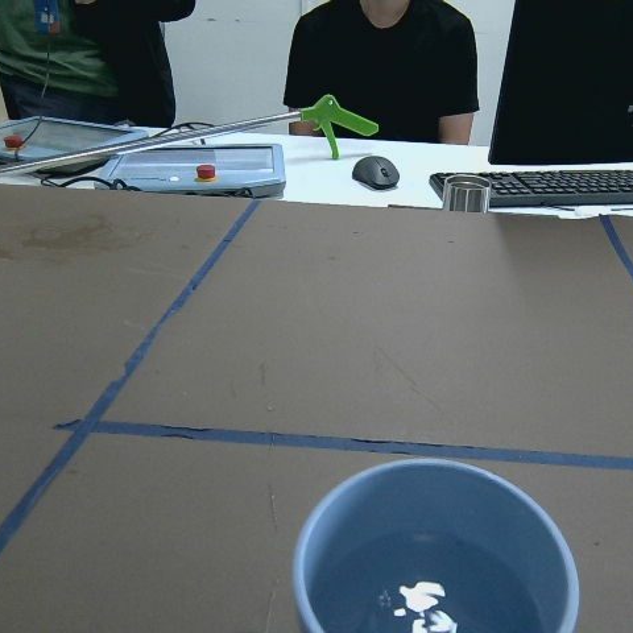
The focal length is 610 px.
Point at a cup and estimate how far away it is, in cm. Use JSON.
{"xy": [433, 546], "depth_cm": 21.1}
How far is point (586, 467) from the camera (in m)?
0.353
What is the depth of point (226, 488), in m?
0.326
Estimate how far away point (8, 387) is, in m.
0.390
